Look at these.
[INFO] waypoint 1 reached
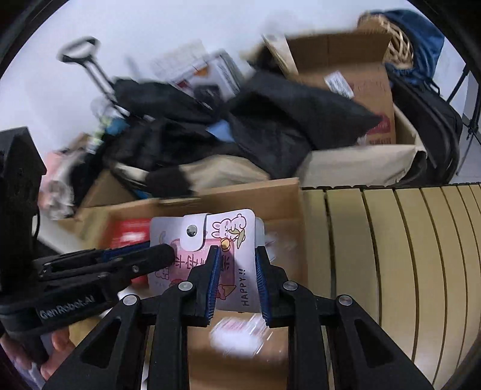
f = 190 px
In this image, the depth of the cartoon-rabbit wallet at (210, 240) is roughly 13.4cm.
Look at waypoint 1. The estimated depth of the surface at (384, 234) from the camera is 17.9cm.
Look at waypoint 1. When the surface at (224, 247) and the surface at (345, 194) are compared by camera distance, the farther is the surface at (345, 194).
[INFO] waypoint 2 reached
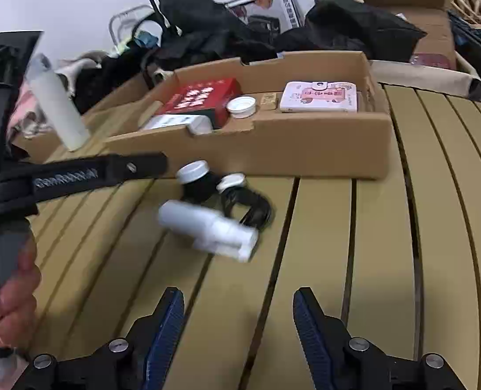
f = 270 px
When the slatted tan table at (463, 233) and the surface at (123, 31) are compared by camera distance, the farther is the surface at (123, 31).
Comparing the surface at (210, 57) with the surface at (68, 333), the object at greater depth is the surface at (210, 57).
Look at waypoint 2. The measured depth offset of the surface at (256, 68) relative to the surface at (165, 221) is 15.1cm.
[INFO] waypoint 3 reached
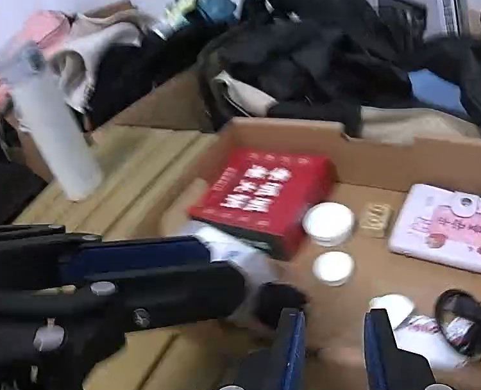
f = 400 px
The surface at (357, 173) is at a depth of 36.5cm.
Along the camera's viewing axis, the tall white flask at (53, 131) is 46.8cm out.
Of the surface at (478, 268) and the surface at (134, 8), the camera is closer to the surface at (478, 268).
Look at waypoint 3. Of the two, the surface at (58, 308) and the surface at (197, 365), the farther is the surface at (197, 365).
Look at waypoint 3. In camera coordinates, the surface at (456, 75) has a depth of 54.0cm.
